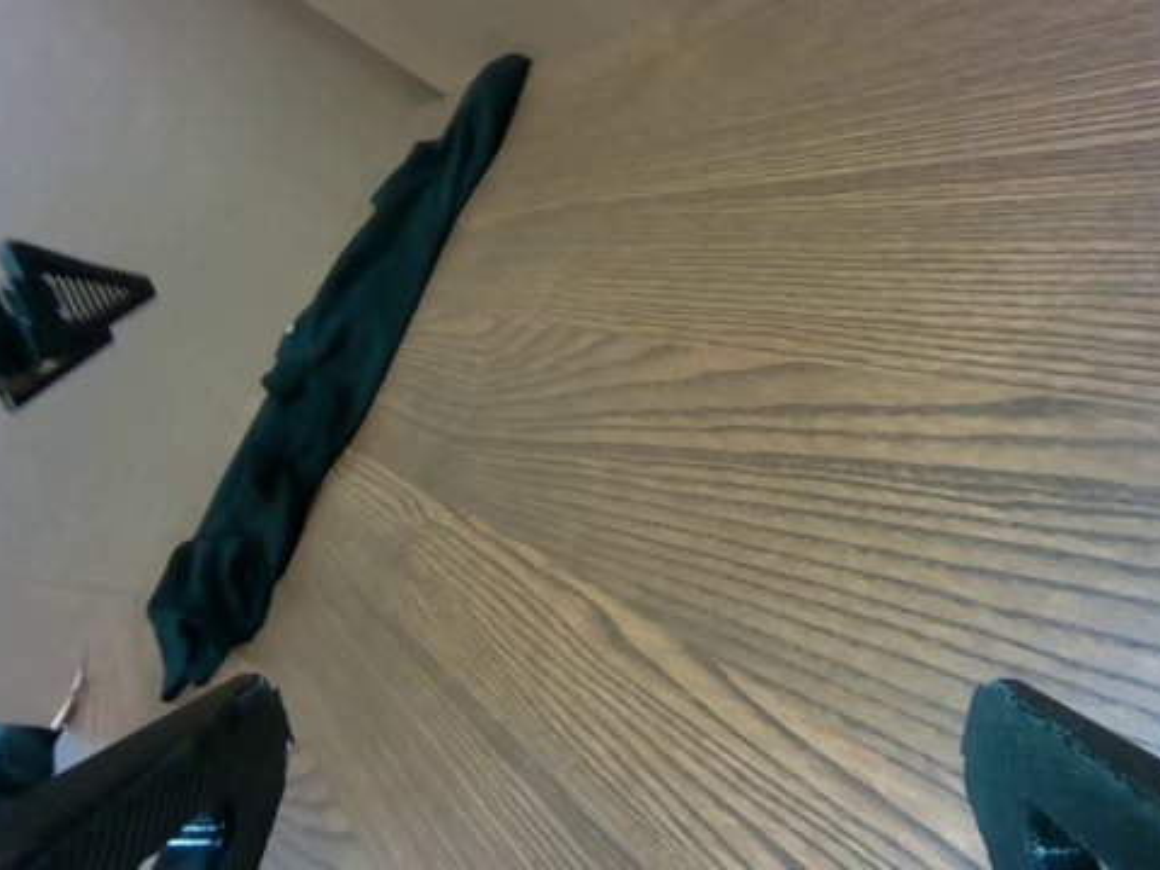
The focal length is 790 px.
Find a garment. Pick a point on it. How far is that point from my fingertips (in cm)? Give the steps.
Where the fingertips would meet: at (622, 719), depth: about 9.5 cm
Garment: at (209, 602), depth: about 59.9 cm
Forward = object depth - fingertip depth = 59.9 - 9.5 = 50.4 cm
Right of the fingertips: about -31.8 cm
Down from the fingertips: about 9.7 cm
Distance = sqrt(forward^2 + right^2 + down^2) = sqrt(50.4^2 + (-31.8)^2 + 9.7^2) = 60.4 cm
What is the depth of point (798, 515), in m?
0.28
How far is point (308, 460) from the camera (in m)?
0.62
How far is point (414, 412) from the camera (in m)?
0.55
